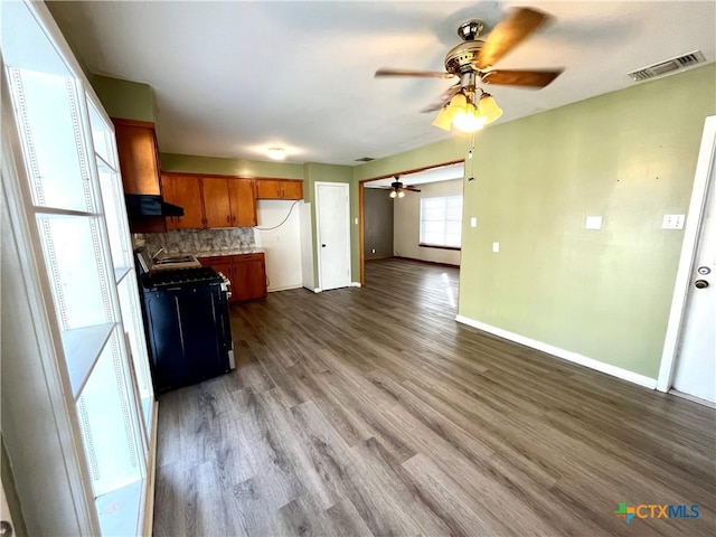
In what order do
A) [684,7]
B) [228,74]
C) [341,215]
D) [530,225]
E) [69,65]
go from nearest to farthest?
[69,65], [684,7], [228,74], [530,225], [341,215]

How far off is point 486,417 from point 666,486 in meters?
0.92

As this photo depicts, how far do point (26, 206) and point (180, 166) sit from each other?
15.0ft

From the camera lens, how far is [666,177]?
7.35ft

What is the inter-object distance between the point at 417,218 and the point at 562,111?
246 inches

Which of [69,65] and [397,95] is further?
[397,95]

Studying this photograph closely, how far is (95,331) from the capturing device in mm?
1283

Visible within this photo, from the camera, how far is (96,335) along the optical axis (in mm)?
1246

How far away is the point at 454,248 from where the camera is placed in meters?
7.96

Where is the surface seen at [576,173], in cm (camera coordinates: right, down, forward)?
(206, -89, 271)

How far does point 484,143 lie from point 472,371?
8.48ft

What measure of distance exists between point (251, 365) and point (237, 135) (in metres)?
2.72

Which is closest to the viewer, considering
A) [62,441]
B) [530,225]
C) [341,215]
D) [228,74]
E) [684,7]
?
[62,441]

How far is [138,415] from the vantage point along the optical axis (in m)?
1.56

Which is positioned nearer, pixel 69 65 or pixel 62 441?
pixel 62 441

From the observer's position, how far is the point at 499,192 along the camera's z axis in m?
3.33

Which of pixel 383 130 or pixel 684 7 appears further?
pixel 383 130

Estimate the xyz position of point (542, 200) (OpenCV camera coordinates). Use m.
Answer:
(1.91, -0.70, 2.98)

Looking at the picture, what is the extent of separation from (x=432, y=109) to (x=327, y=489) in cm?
288

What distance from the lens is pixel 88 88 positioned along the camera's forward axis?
1.34 meters

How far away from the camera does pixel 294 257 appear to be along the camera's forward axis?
5.96 meters

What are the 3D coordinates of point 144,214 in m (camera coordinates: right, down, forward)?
(-1.70, -0.43, 2.29)

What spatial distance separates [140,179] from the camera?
2270mm
